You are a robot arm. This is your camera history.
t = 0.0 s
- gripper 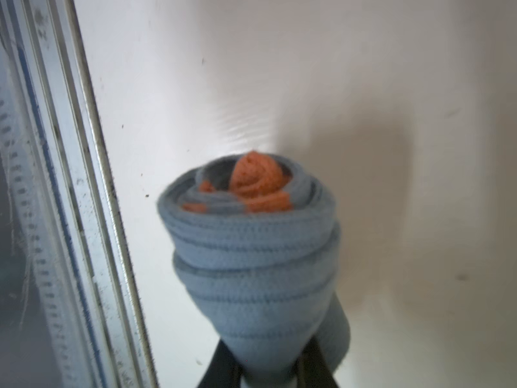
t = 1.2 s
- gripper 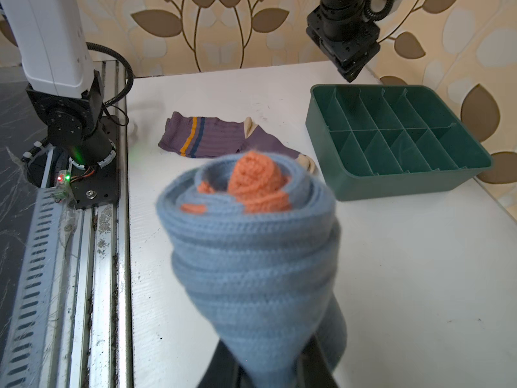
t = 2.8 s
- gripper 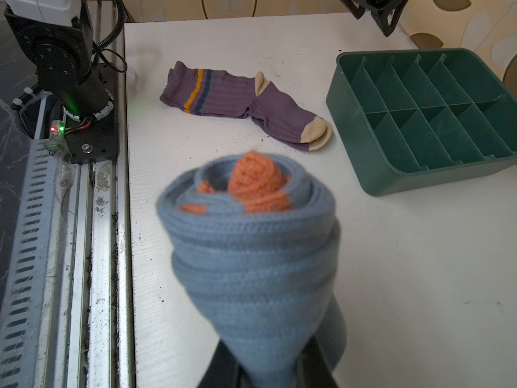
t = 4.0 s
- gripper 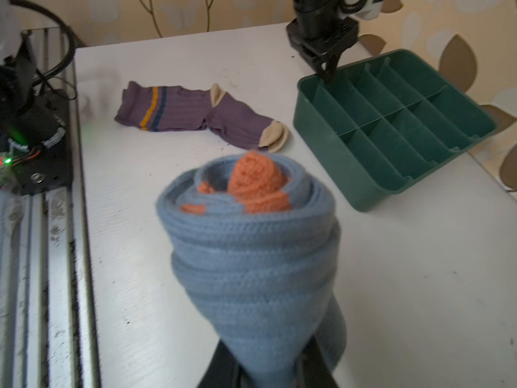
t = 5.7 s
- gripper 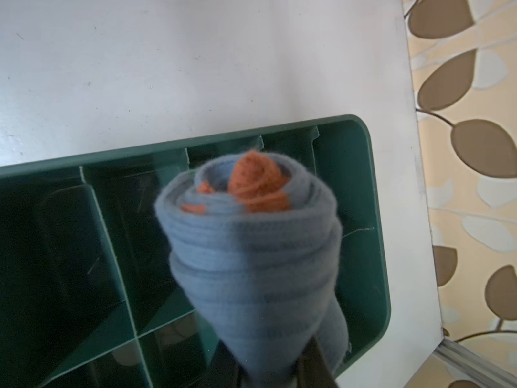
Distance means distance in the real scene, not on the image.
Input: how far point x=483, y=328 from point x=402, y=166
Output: The distance separating point x=483, y=328 and point x=402, y=166 is roughly 36.4cm.
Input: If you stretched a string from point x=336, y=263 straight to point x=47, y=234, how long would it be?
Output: The Euclidean distance from point x=336, y=263 to point x=47, y=234 measures 23.1cm.
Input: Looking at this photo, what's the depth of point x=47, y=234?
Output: Point x=47, y=234 has a depth from the camera of 18.6cm.
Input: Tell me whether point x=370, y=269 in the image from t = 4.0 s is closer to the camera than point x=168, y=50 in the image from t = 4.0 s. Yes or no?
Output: yes
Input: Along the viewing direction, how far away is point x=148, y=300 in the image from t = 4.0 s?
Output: The distance between the lens and point x=148, y=300 in the image from t = 4.0 s is 27.9cm.
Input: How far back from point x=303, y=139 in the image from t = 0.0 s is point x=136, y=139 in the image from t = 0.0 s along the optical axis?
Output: The offset in depth of point x=136, y=139 in the image from t = 0.0 s relative to point x=303, y=139 in the image from t = 0.0 s is 4.3cm.
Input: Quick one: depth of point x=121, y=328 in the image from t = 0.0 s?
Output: In camera coordinates, point x=121, y=328 in the image from t = 0.0 s has a depth of 20.0cm.
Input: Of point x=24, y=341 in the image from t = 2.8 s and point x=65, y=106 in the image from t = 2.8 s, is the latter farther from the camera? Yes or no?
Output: yes
